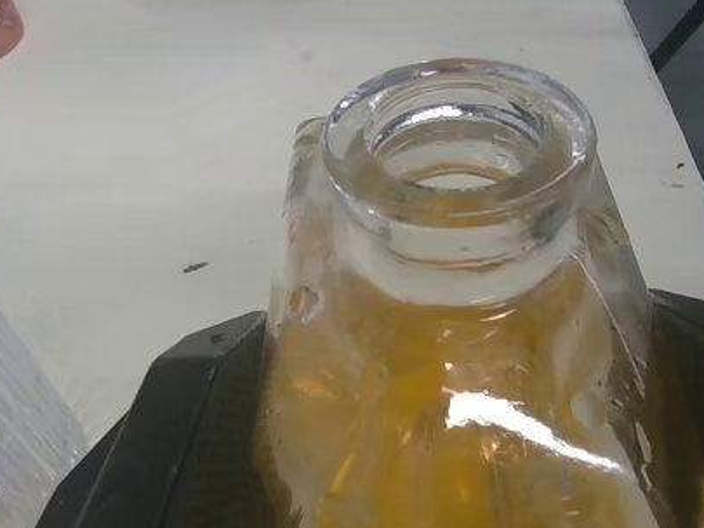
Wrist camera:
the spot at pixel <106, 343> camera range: 20.6 cm.
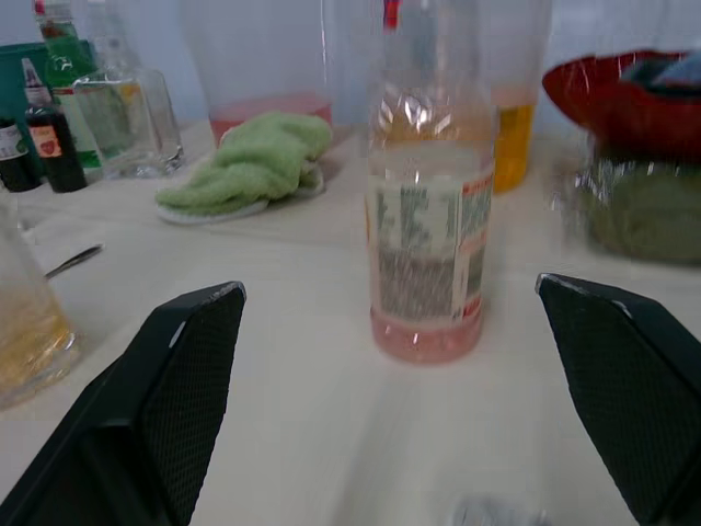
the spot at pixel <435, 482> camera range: 16.7 cm.
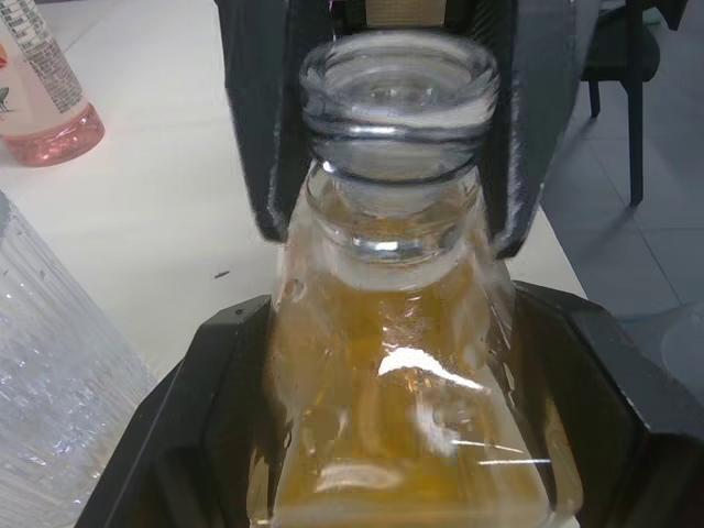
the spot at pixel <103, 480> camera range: 5.4 cm.
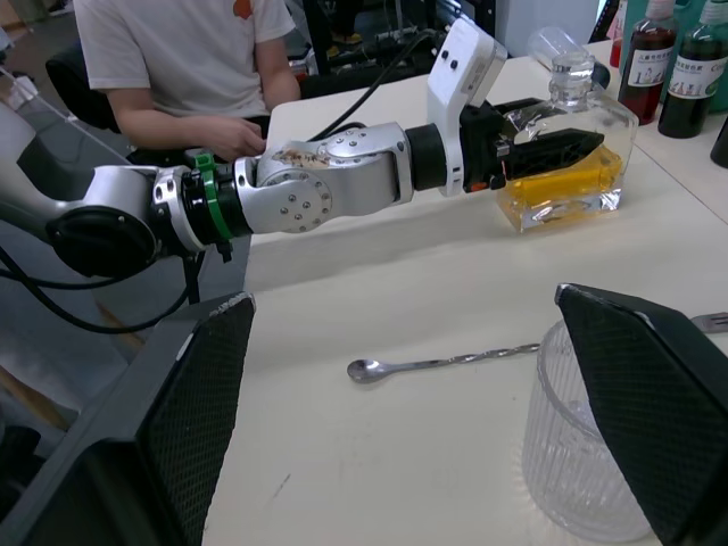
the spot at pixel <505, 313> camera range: 31.8 cm.
